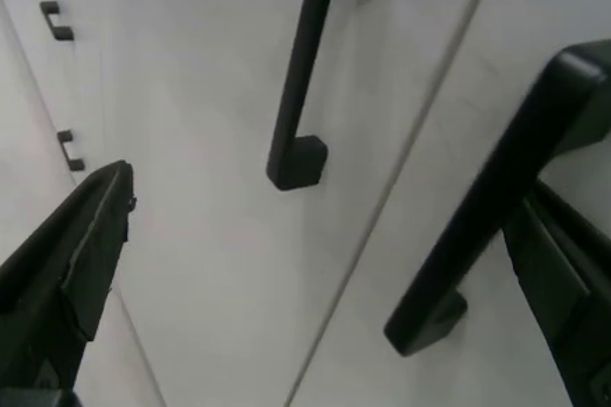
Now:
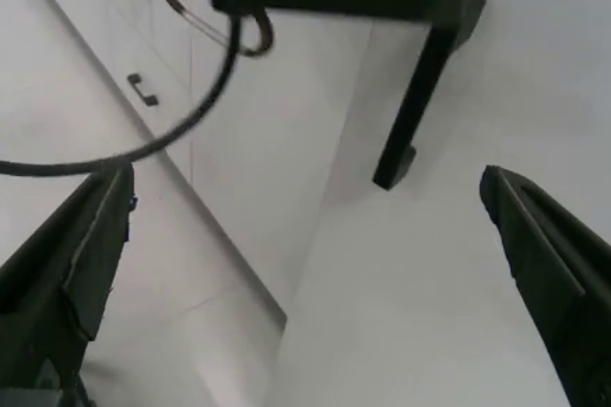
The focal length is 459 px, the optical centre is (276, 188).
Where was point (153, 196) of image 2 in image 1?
hidden
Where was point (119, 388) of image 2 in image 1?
out of view
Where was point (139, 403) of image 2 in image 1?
out of view
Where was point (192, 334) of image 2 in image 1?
out of view
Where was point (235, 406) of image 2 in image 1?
out of view
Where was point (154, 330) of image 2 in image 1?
out of view
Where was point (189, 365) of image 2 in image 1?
out of view
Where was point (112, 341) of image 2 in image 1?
out of view
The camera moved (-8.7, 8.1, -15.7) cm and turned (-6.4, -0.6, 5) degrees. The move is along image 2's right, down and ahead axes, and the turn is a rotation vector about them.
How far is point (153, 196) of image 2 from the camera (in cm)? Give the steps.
In image 1: hidden, so can't triangulate
Depth by eye ~ 99.4 cm
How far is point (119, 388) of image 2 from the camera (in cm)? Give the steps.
In image 1: out of view, so can't triangulate
Depth by eye ~ 71.8 cm
